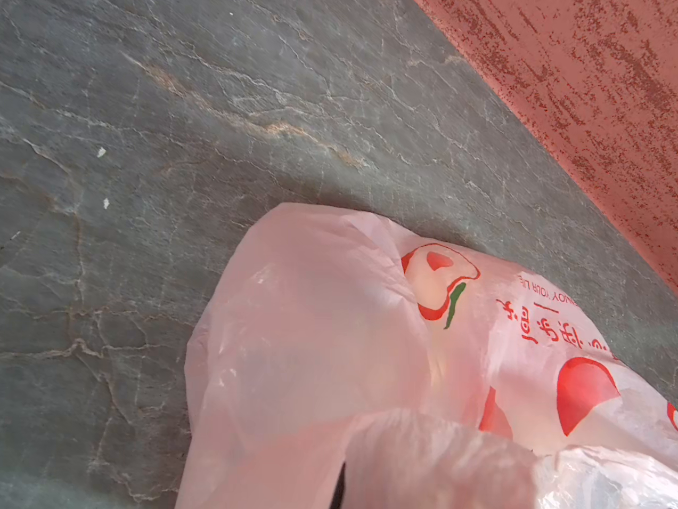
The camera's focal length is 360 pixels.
Say how much deeper the surface at <470, 215> sits than the surface at <31, 231>. Answer in centimetres. No need to be exact. Format: JSON
Answer: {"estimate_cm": 18}
What's the depth to the surface at <77, 38>? Answer in centimetres. No need to be exact. Format: JSON
Answer: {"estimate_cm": 23}
How much distance separates the camera from the surface at <446, 127>? Answer in centimetres. No need to be exact. Format: JSON
Answer: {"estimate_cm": 39}
The surface at <116, 352>: more than 33 centimeters from the lens or not? Format: JSON
Answer: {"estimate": false}
How far away from the viewer does the surface at <512, 89> sit? Answer in centimetres. No need to be exact. Format: JSON
Answer: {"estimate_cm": 48}
